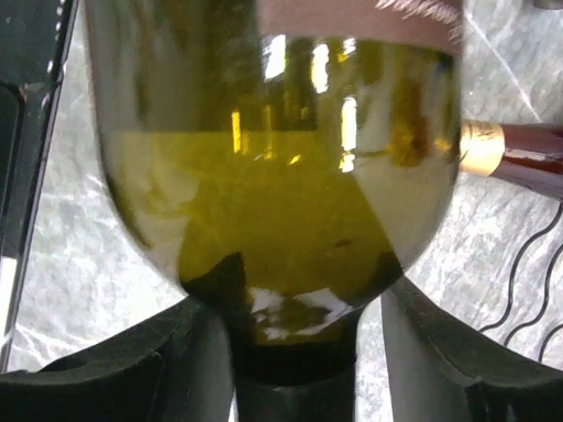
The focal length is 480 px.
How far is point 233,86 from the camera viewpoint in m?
0.069

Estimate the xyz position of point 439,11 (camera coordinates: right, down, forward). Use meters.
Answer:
(0.025, -0.031, 0.072)

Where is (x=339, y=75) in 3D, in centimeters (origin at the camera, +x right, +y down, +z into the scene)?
(0.8, -1.9, 6.8)

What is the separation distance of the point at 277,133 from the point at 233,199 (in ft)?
0.040

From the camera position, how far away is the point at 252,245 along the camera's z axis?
7.7 cm

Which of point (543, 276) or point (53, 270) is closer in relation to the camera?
point (53, 270)

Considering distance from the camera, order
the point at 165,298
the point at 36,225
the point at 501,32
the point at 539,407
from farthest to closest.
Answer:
the point at 165,298 > the point at 36,225 > the point at 501,32 > the point at 539,407

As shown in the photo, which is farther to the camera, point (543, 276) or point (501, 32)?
point (543, 276)

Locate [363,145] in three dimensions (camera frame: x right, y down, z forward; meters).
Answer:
(0.013, -0.010, 0.072)

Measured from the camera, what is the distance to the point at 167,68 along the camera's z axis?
0.072 m

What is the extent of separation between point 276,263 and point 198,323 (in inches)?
1.13

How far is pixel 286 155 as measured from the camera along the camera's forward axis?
0.071 metres

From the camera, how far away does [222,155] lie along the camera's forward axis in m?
0.072

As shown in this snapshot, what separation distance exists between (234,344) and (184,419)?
23 millimetres

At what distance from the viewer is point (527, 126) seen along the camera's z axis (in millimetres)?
257

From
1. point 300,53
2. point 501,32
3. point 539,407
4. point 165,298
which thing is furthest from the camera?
point 165,298

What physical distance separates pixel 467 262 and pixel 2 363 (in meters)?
0.365

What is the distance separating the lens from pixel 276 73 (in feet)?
0.222

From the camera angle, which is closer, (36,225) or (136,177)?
(136,177)

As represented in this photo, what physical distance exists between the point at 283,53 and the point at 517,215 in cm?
32.3

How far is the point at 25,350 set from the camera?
1.232 ft

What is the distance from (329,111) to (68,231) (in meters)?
0.293

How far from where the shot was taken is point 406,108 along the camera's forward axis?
72mm
